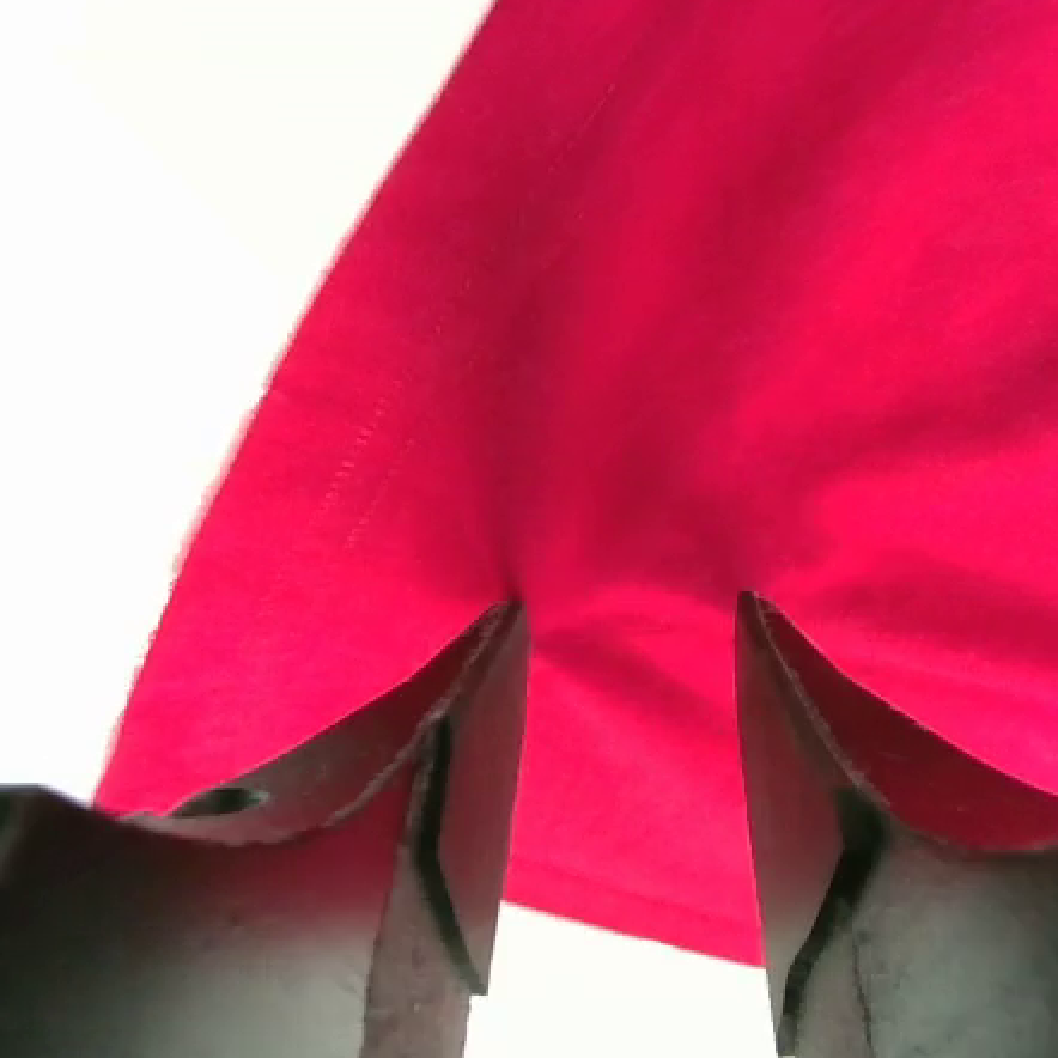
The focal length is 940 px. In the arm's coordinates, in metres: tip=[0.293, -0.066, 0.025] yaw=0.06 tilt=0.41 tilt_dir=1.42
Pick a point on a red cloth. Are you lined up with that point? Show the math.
Red cloth: pixel (906, 283)
Going straight down, the gripper lands at: (619, 586)
Offset right in the image: about 0.041 m
Offset up in the image: about 0.052 m
Image right, in the arm's axes = (cos(yaw), sin(yaw)) = (cos(0.06), sin(0.06)) = (0.998, 0.060)
Image up, in the arm's axes = (-sin(yaw), cos(yaw)) = (-0.060, 0.998)
Move = offset right * image right + offset up * image up = 0.041 * (0.998, 0.060) + 0.052 * (-0.060, 0.998) = (0.038, 0.054) m
Target = tip + move = (0.293, -0.066) + (0.038, 0.054) = (0.331, -0.012) m
Distance to move = sqrt(0.038^2 + 0.054^2) = 0.066 m
Lined up (within 0.02 m)? 0.066 >= 0.02, so no
